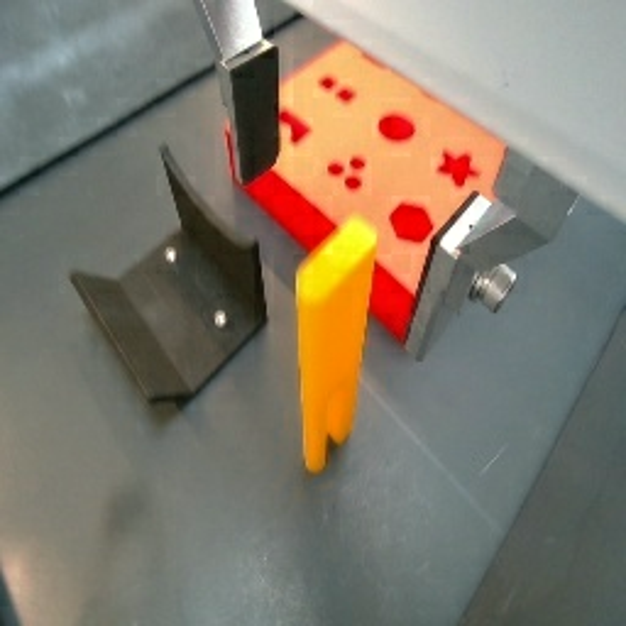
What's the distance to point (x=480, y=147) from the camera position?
I'd say 34.7 centimetres.
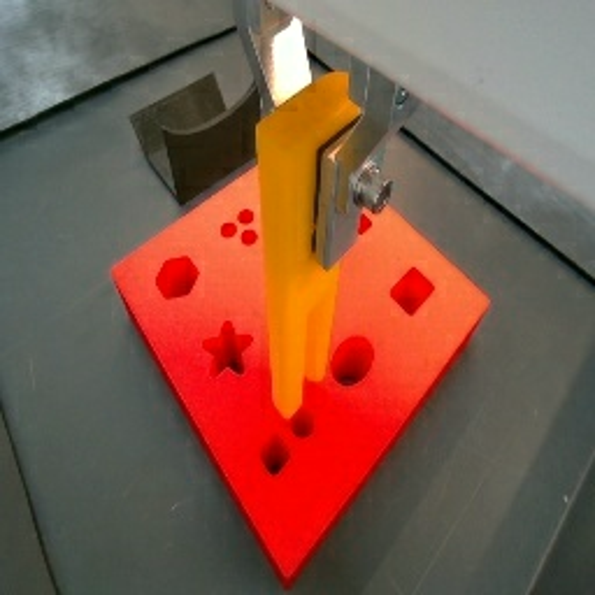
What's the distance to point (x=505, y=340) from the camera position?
I'd say 34.1 centimetres.
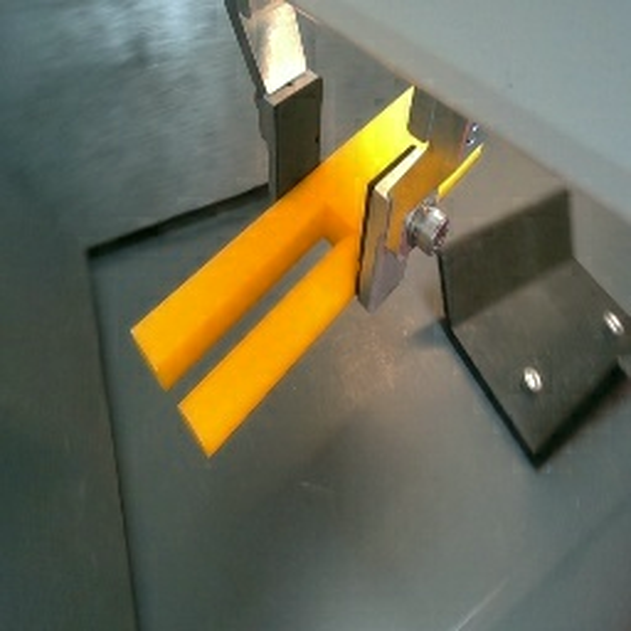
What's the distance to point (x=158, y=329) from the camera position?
I'd say 11.4 centimetres.
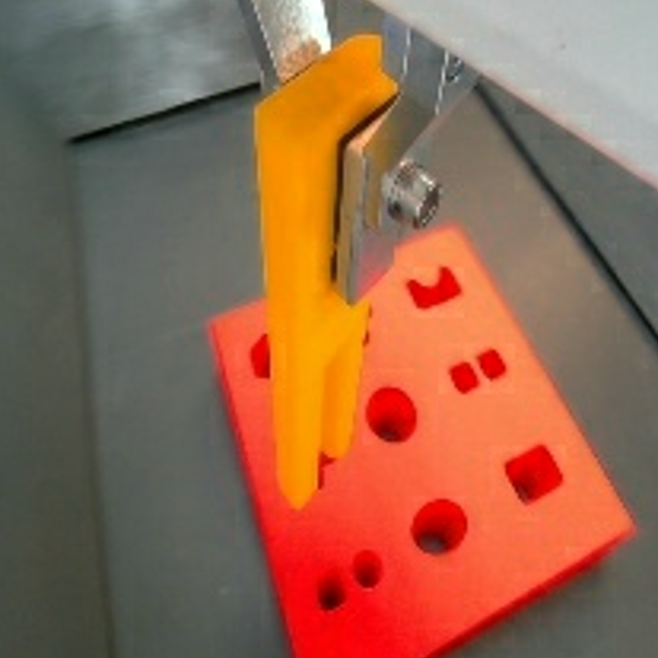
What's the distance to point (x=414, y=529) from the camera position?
I'd say 34.1 centimetres.
